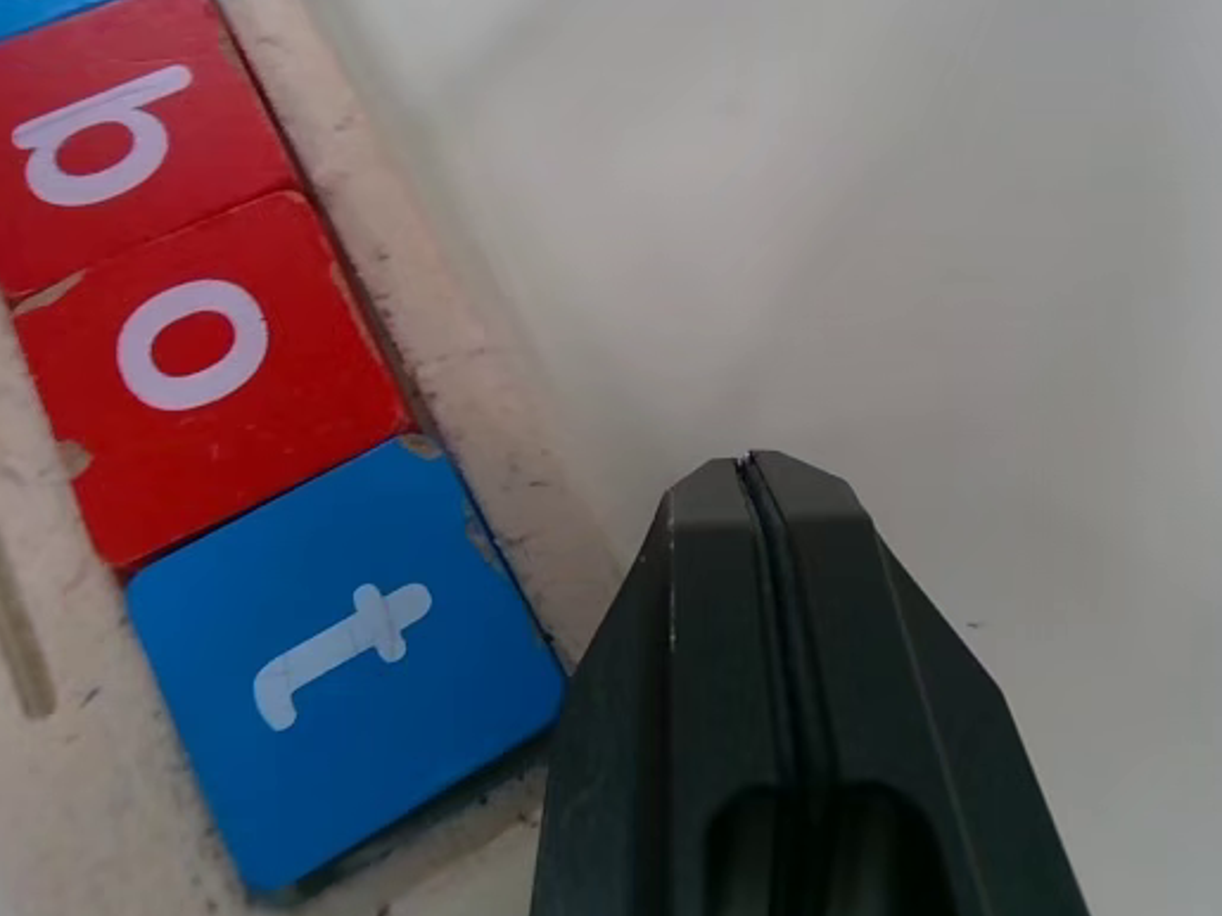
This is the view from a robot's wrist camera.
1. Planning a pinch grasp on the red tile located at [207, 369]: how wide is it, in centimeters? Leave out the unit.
3.1
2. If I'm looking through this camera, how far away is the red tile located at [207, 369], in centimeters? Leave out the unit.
9.2
